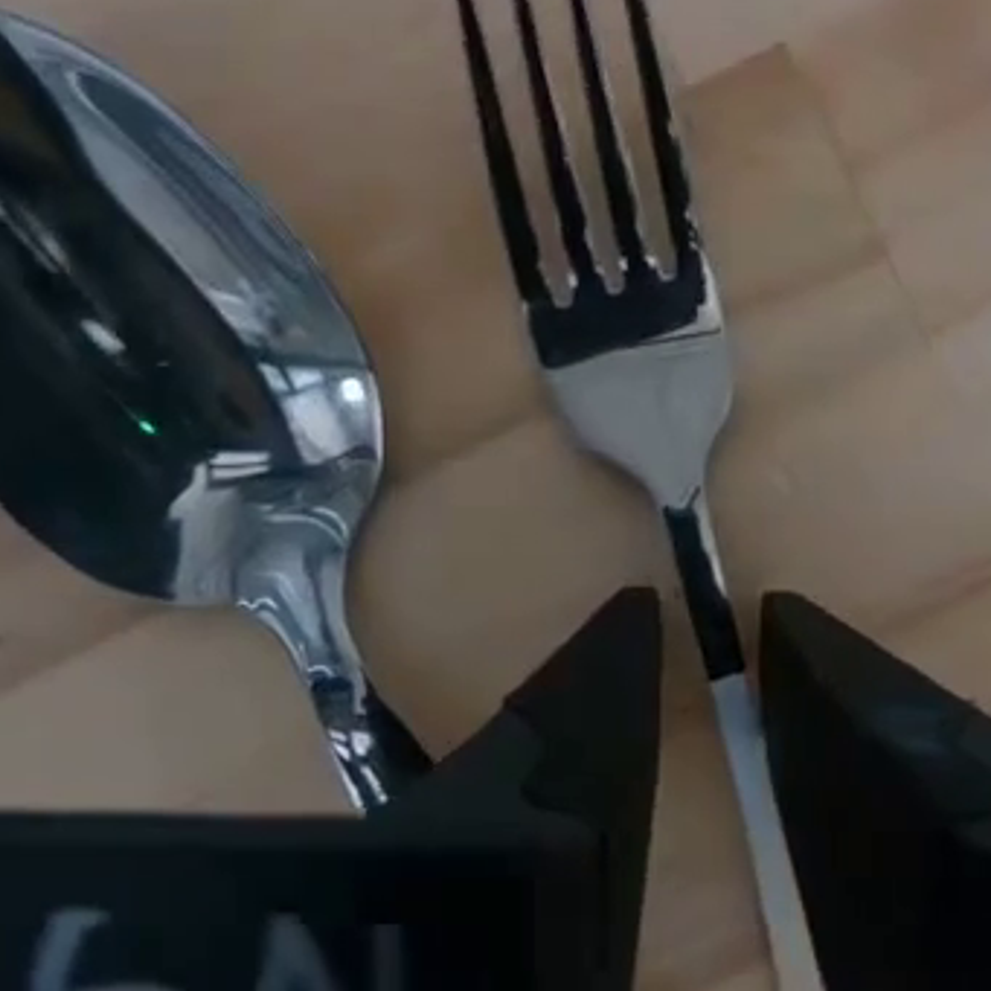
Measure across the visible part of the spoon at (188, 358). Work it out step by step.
True size: about 3.9 cm
Endpoints: (15, 516), (306, 252)
Size in the image = sqrt((306 - 15)^2 + (516 - 252)^2) = 393 px
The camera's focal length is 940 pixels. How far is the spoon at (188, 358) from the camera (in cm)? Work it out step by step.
Depth = focal length * true size / size in the image = 940 * 3.9 / 393 = 9.3 cm
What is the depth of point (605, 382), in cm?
9.8
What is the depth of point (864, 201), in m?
0.102
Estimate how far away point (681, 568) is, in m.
0.102
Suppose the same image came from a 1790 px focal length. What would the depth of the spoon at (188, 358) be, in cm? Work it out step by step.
Depth = focal length * true size / size in the image = 1790 * 3.9 / 393 = 17.8 cm
